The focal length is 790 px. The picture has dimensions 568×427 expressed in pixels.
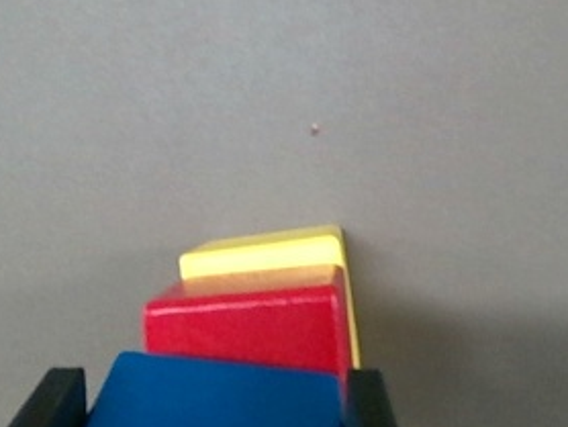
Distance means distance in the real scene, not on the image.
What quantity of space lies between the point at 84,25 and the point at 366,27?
0.356ft

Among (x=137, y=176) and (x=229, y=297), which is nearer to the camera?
(x=229, y=297)

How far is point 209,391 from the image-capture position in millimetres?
158

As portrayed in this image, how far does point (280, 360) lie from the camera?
0.646 feet

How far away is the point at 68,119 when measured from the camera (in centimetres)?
30.2

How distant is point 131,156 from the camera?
11.81 inches

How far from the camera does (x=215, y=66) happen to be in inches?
11.61

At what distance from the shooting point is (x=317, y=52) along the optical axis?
291 millimetres

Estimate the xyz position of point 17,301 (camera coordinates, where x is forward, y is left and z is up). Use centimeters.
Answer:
(30.7, 10.3, -3.3)

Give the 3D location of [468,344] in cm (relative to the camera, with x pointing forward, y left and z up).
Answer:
(29.2, -6.6, -4.6)

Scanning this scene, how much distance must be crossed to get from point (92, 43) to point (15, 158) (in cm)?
5.4

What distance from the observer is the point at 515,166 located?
28.7 cm

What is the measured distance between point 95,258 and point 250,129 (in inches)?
3.03

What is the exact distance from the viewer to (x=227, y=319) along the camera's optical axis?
0.646 feet

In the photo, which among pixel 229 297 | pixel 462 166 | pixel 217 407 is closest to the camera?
pixel 217 407

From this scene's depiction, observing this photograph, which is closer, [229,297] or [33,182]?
[229,297]

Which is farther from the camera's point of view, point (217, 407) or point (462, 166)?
point (462, 166)

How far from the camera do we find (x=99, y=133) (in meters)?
0.301

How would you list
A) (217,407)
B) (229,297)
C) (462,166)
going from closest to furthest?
(217,407) → (229,297) → (462,166)

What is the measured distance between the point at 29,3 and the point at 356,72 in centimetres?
13.0

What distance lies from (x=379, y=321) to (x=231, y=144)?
0.278 feet

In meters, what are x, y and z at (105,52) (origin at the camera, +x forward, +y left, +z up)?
(0.299, 0.069, 0.062)

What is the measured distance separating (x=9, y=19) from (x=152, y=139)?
75mm
